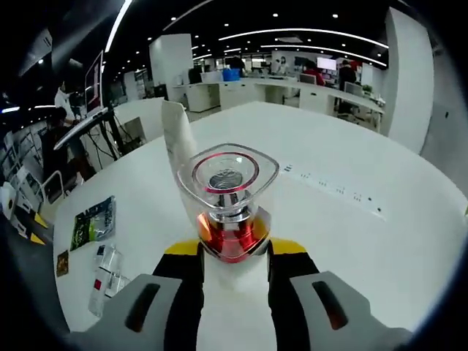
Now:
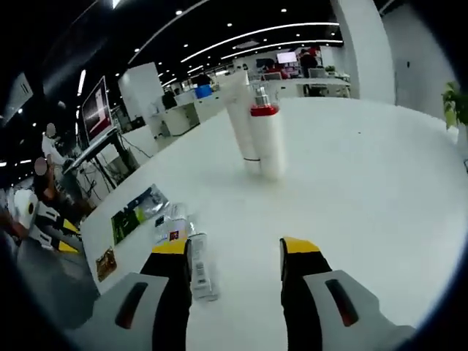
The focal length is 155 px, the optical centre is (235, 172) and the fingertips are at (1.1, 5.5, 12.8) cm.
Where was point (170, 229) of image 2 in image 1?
[97, 274]
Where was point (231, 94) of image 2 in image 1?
[168, 127]
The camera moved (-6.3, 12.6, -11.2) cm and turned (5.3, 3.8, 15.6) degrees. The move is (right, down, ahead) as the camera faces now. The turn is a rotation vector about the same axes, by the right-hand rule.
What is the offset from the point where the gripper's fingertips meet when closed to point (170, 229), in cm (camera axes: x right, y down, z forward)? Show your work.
Same point in image 1: (97, 274)
Lens distortion: too large to triangulate
Estimated depth ≈ 19.3 cm
Right of the camera ≈ -9.1 cm
Down from the camera ≈ 8.0 cm
From the fingertips = (right, down, depth) − fingertips = (-9.1, 8.0, 19.3) − (1.1, 5.5, 12.8) = (-10.2, 2.5, 6.5) cm
Between the fingers? no
